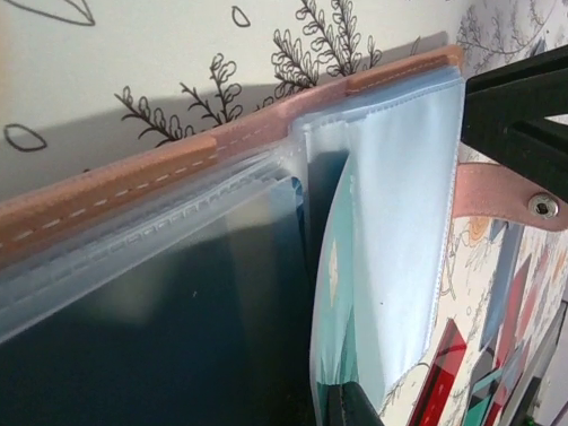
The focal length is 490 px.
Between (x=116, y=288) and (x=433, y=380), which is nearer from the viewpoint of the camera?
(x=116, y=288)

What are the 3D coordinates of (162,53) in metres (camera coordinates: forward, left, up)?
(0.068, 0.016, 0.022)

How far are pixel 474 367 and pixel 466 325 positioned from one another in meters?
0.06

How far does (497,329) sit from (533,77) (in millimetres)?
229

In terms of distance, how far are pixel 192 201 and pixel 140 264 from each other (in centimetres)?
1.1

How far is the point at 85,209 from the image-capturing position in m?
0.06

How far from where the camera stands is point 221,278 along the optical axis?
0.242 feet

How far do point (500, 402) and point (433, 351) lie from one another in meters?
0.26

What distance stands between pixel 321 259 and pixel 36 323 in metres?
0.05

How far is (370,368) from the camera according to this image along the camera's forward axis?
0.13 meters

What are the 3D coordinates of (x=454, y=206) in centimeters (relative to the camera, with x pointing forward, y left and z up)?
(16.8, -6.0, 0.2)

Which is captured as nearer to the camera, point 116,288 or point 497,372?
point 116,288

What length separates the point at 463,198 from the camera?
0.17 meters

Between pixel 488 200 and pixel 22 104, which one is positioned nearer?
pixel 22 104

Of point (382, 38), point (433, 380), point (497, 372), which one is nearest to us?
point (382, 38)

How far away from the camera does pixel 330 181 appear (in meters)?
0.09

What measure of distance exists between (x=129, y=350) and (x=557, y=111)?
0.412ft

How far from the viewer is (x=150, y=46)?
67 millimetres

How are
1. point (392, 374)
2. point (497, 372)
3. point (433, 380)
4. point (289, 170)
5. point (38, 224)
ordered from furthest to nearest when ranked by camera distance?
point (497, 372), point (433, 380), point (392, 374), point (289, 170), point (38, 224)

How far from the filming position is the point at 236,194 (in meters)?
0.07

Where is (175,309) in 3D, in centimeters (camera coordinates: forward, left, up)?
(6.8, 1.5, -1.3)

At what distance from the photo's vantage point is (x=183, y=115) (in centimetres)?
7.3

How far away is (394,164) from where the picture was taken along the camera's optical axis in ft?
0.36
